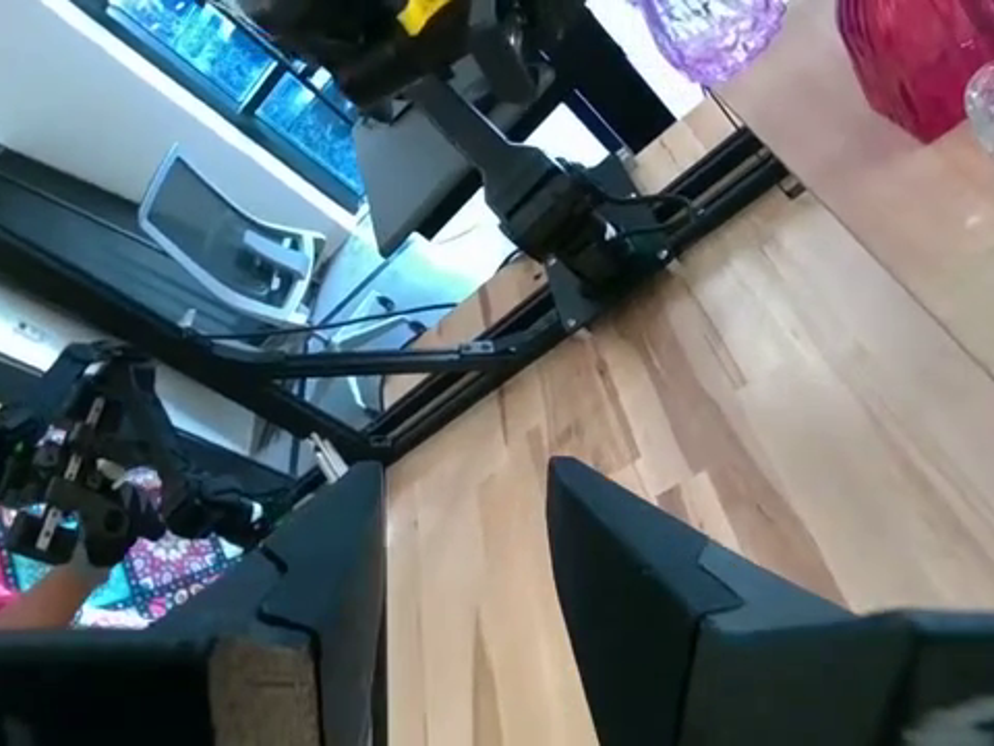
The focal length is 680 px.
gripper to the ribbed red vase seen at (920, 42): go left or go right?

Right, no doubt.

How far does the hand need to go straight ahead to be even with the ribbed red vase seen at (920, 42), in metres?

Something like 0.244 metres.

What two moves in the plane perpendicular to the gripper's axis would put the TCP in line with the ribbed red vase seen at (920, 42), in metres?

You'd move 0.226 metres to the right and 0.090 metres up.

